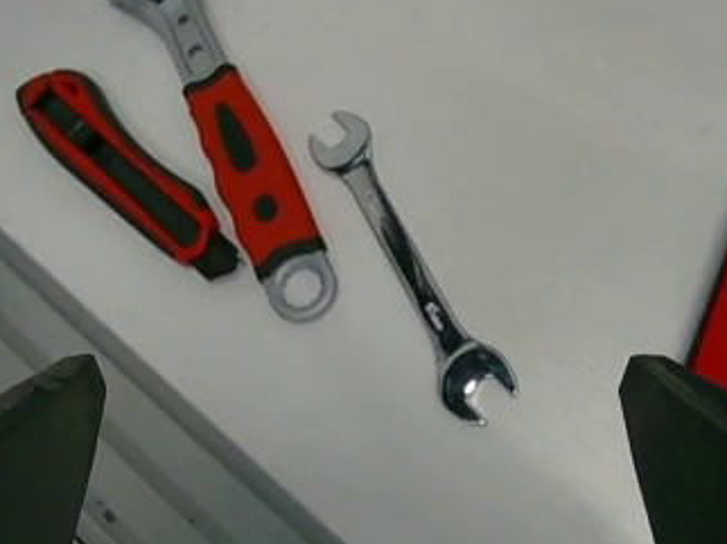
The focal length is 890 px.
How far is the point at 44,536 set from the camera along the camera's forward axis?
0.414ft

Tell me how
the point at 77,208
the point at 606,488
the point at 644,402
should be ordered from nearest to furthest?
the point at 644,402 → the point at 606,488 → the point at 77,208

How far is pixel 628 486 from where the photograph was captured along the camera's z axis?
343 millimetres

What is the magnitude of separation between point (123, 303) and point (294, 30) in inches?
6.12

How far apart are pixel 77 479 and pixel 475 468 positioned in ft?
0.79

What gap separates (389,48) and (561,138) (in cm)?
9.3

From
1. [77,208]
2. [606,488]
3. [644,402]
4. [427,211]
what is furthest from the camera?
[77,208]

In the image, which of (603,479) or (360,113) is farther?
(360,113)

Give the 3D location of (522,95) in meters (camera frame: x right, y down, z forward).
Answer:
(0.071, -0.079, 0.395)

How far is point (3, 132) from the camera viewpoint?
459 mm

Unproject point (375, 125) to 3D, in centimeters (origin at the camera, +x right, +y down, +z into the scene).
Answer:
(0.6, -6.8, 40.8)

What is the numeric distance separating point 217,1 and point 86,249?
0.464 ft

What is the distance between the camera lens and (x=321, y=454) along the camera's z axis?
375mm

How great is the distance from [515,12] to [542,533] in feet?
0.75

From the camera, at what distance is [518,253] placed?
1.236 ft

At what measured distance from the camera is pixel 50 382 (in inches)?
5.22

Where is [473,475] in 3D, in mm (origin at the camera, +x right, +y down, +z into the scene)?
(44, 81, 358)

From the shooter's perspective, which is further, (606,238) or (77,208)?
(77,208)

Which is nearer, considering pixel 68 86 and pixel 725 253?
pixel 725 253

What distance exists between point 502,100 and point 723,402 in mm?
296

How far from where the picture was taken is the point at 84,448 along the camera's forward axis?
0.472 ft

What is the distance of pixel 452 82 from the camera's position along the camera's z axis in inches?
15.93

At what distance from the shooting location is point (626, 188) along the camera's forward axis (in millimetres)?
373
